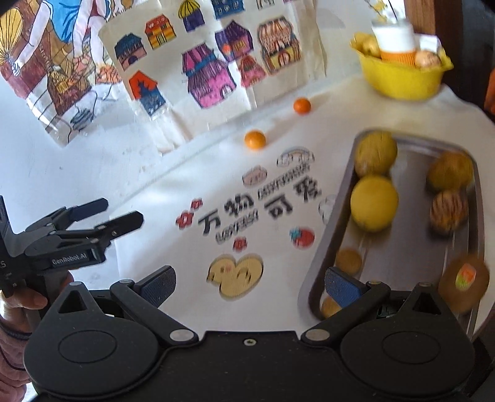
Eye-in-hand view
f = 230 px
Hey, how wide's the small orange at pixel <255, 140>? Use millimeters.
36 millimeters

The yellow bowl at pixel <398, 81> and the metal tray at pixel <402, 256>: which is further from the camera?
The yellow bowl

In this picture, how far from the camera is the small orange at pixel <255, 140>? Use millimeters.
368 millimeters

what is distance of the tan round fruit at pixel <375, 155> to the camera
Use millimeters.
253 millimeters

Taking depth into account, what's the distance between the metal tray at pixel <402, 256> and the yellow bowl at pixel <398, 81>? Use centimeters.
30.4 centimeters

